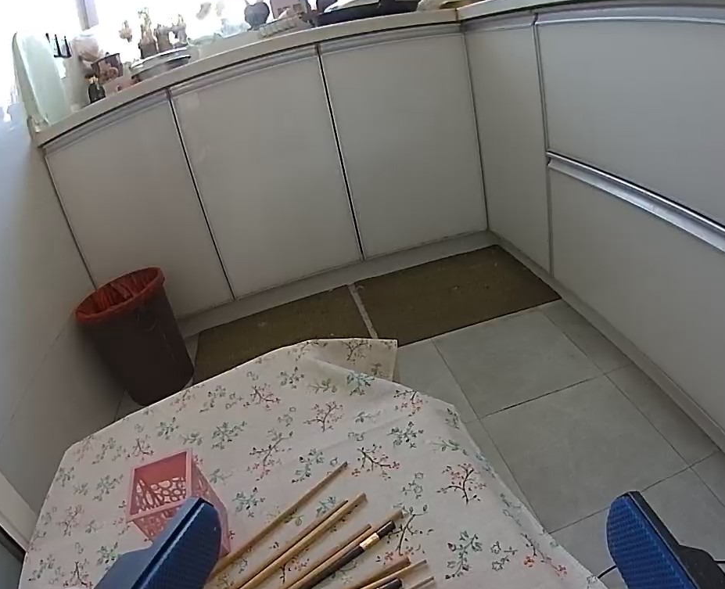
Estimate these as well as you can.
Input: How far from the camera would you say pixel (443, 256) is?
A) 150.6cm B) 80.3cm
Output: A) 150.6cm
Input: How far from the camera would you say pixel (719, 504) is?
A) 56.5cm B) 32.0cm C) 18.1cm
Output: A) 56.5cm
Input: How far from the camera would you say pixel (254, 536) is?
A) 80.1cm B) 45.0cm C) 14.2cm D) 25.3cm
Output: B) 45.0cm
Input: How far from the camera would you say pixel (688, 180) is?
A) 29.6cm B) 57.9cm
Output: B) 57.9cm
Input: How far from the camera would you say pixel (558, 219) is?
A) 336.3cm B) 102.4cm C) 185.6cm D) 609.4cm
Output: B) 102.4cm
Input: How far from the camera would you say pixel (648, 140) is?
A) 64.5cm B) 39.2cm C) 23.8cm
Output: A) 64.5cm
